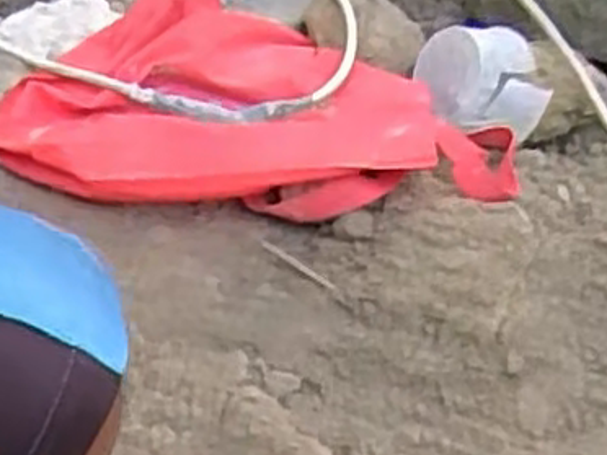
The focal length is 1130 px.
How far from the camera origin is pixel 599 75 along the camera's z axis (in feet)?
3.360

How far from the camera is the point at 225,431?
0.771 meters

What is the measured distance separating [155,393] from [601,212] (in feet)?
1.225

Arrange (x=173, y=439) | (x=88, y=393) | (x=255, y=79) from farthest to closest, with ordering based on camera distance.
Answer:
(x=255, y=79) > (x=173, y=439) > (x=88, y=393)

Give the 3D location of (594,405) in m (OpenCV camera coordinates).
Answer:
(0.201, 0.122, 0.809)

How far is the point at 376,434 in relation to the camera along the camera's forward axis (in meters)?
0.779

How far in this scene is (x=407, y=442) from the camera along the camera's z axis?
2.546 ft

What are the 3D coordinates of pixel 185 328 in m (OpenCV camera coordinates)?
(-0.087, 0.074, 0.835)

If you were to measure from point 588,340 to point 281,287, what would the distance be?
8.86 inches

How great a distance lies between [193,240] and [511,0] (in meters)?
0.384

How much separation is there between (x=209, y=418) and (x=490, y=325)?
0.207 m

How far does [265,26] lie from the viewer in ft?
3.369

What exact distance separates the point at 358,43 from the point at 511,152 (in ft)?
0.584

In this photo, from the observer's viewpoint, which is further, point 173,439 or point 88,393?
point 173,439

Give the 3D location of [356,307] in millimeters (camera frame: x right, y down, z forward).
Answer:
(37, 56, 818)

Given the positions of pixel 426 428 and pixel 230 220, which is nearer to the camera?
pixel 426 428

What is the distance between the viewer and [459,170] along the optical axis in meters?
0.895

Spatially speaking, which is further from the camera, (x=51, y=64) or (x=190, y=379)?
(x=51, y=64)

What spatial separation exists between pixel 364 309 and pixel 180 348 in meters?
0.137

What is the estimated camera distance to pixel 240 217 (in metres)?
0.882

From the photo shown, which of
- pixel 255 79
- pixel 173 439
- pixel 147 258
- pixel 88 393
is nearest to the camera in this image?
pixel 88 393

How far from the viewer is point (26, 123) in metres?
0.894

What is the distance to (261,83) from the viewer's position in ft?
3.146
